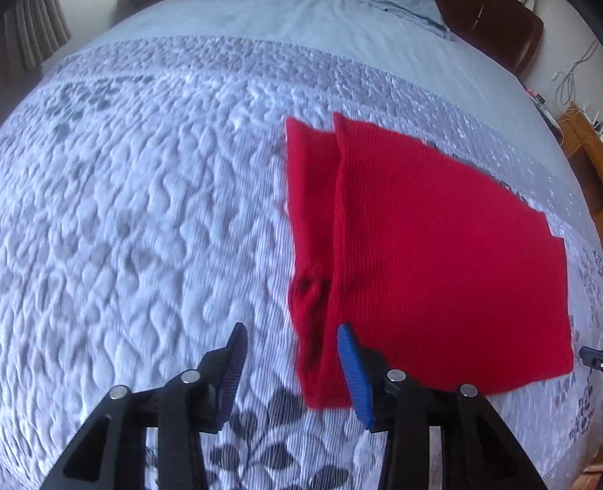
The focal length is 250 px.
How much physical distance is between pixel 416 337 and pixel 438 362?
0.03 meters

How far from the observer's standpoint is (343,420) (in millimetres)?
132

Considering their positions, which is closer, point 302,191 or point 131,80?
point 302,191

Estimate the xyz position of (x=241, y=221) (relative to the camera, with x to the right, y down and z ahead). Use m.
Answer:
(-0.043, -0.017, 0.179)

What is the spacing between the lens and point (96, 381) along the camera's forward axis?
0.10 metres

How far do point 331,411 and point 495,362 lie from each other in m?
0.17

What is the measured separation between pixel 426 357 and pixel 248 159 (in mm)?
211

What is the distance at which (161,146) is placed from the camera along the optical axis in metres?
0.19

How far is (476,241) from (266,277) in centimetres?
21.5

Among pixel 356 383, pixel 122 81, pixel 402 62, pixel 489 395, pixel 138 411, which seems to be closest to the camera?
pixel 138 411

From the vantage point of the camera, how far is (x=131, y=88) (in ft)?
0.71

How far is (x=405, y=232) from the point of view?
19.8 centimetres

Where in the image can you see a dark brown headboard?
(494, 24)

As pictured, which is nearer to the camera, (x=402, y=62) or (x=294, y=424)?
(x=294, y=424)

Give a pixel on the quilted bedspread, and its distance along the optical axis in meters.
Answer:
[136,213], 0.159 meters

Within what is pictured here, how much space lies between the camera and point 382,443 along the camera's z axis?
127mm

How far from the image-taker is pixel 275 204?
0.19 m

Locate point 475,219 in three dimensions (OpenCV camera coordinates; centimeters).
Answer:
(19.5, -3.2, 23.5)

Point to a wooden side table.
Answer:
(589,143)

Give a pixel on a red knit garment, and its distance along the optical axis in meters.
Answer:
(424, 238), 0.201 meters

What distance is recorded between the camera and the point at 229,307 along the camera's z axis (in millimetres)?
151
